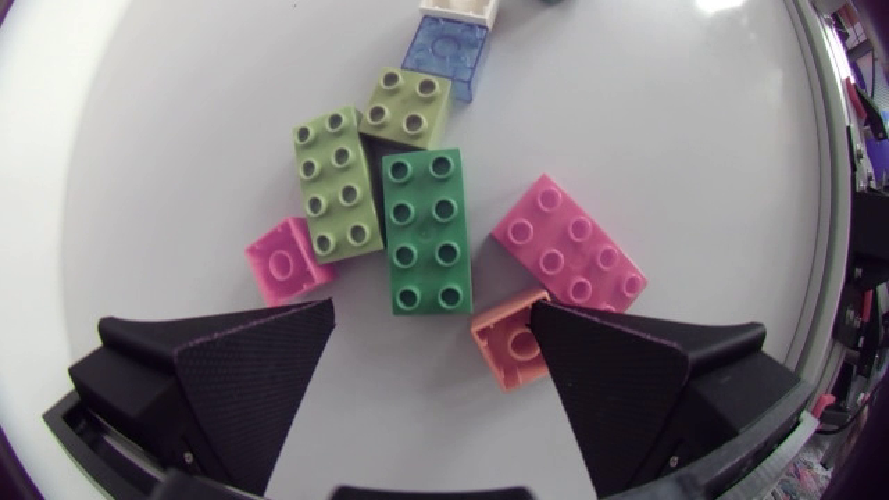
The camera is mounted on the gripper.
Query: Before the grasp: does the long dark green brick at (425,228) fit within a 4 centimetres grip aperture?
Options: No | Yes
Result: Yes
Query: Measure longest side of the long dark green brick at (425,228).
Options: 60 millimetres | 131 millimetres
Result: 60 millimetres
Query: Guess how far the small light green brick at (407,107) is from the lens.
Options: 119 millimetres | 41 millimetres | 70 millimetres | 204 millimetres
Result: 119 millimetres
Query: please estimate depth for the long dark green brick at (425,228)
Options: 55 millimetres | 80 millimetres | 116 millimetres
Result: 116 millimetres
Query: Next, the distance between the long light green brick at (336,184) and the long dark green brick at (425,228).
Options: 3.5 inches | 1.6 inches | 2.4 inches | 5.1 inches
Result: 1.6 inches
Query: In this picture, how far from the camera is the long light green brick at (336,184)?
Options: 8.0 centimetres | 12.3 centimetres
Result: 12.3 centimetres
